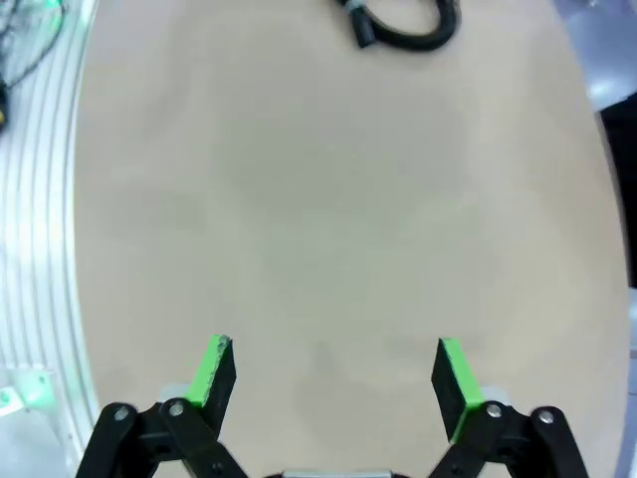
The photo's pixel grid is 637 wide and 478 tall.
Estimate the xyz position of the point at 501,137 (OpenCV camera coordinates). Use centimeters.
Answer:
(18.3, -10.9, 32.2)

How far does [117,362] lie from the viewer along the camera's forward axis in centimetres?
26.0

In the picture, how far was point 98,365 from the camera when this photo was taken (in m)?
0.257

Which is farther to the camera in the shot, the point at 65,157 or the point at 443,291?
the point at 65,157

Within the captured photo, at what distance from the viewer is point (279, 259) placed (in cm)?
28.5

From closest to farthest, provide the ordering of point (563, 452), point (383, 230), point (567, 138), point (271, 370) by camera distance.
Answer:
point (563, 452) < point (271, 370) < point (383, 230) < point (567, 138)

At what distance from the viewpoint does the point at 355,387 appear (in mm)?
283

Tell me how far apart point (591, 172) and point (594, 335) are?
19.1 centimetres

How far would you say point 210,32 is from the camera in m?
0.293

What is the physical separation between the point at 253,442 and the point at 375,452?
0.350 feet

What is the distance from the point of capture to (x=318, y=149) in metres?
0.296

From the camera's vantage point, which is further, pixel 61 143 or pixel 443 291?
pixel 61 143

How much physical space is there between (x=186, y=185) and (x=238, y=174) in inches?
1.73

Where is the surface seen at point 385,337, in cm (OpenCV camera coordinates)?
(5.5, 7.5, 29.0)

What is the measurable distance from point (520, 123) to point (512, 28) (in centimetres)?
14.1

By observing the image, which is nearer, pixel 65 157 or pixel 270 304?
pixel 270 304

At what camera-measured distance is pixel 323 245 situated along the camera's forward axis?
29.0 cm

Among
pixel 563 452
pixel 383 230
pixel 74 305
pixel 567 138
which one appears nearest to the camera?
pixel 563 452

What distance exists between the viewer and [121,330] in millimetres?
263

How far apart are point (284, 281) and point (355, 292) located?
2.30 inches

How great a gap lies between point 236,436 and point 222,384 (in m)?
0.191

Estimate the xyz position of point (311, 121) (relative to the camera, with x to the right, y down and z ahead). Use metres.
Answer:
(-0.008, -0.107, 0.298)

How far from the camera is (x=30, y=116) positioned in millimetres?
399
